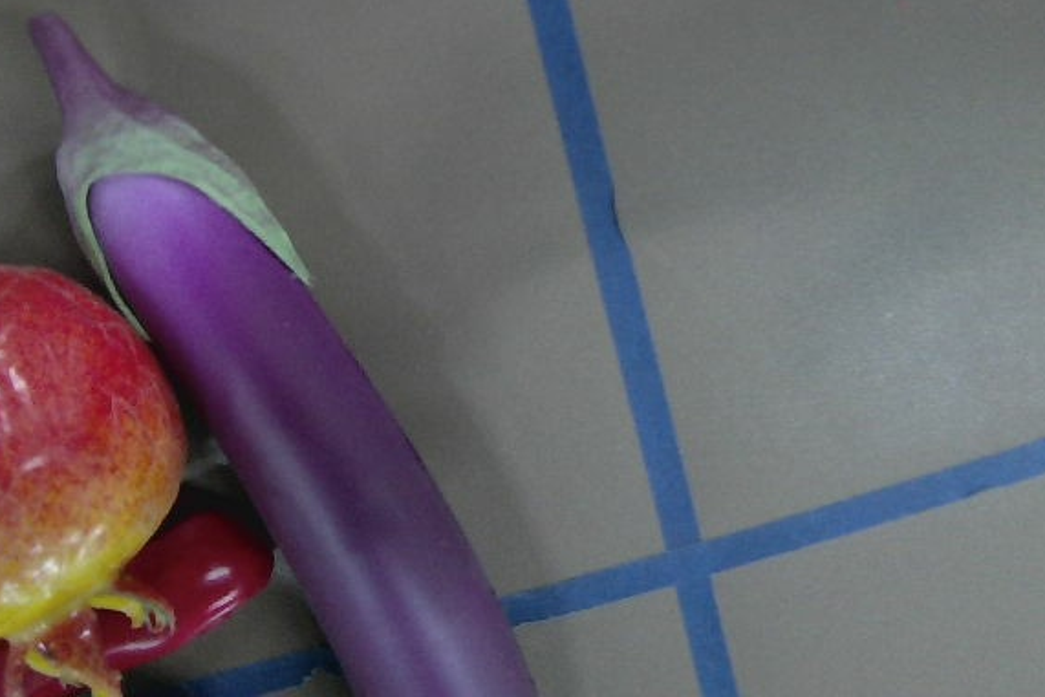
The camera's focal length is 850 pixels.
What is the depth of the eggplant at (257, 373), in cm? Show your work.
Actual size ≈ 3.4 cm
Opposite edges: (200, 409), (334, 327)
Size in the image = √((334 - 200)² + (409 - 327)²) = 157 px
Depth = focal length × actual size / size in the image = 850 × 3.4 / 157 = 18.4 cm
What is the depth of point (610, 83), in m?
0.212
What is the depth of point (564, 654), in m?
0.229
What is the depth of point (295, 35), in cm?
20.7
